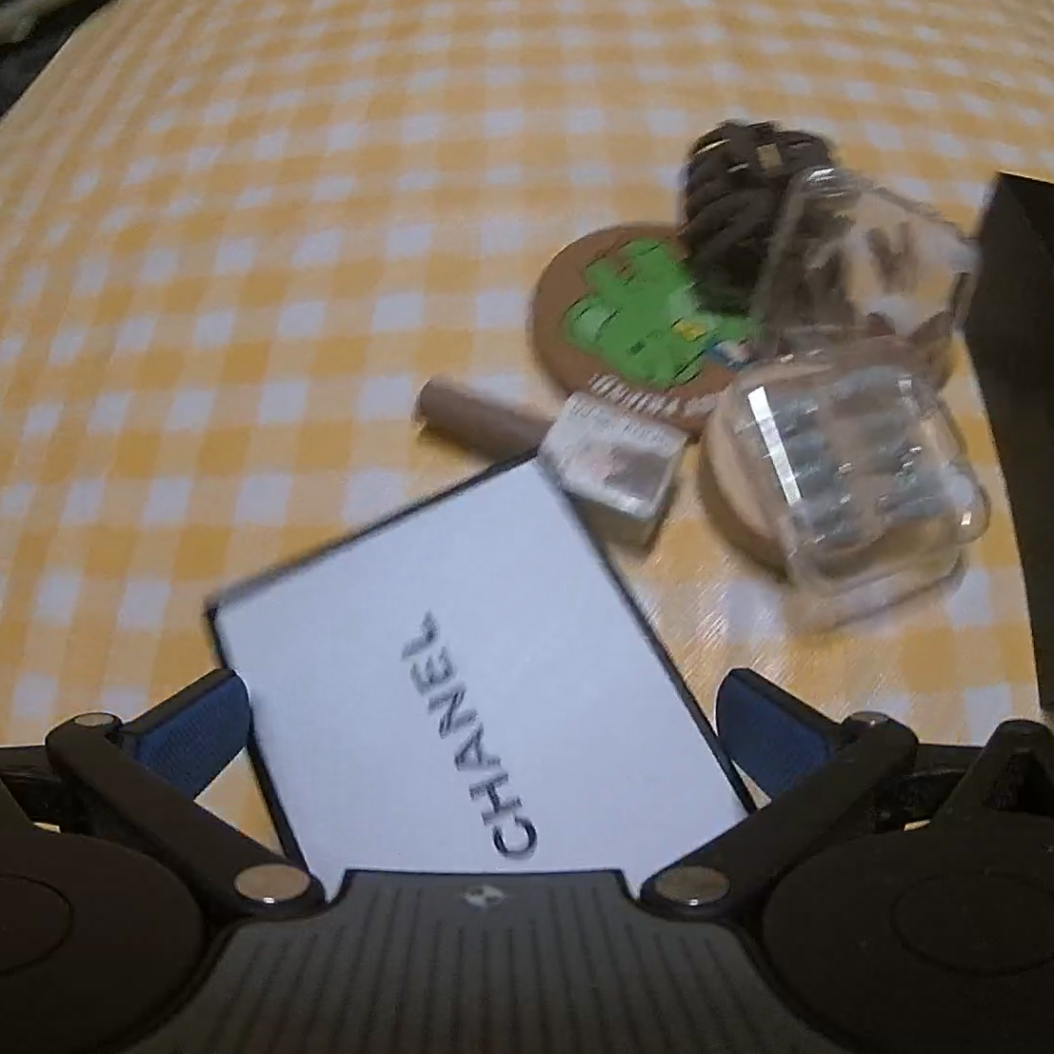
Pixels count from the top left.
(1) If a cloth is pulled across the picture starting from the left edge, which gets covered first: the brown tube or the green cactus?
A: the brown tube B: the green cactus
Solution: A
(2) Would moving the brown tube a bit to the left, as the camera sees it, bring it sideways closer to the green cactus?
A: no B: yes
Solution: A
